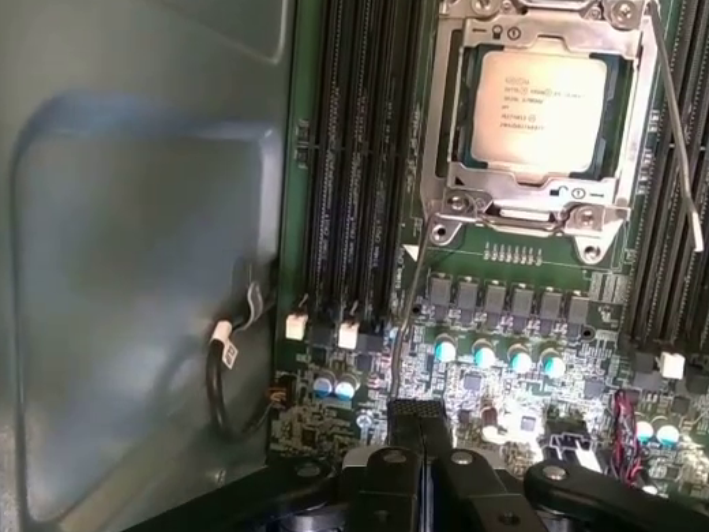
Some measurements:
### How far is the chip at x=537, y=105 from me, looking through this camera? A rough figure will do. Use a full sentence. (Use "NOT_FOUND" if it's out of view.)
The photo places the chip at x=537, y=105 at a depth of 18 cm.

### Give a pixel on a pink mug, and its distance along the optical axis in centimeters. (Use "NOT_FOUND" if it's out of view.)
NOT_FOUND

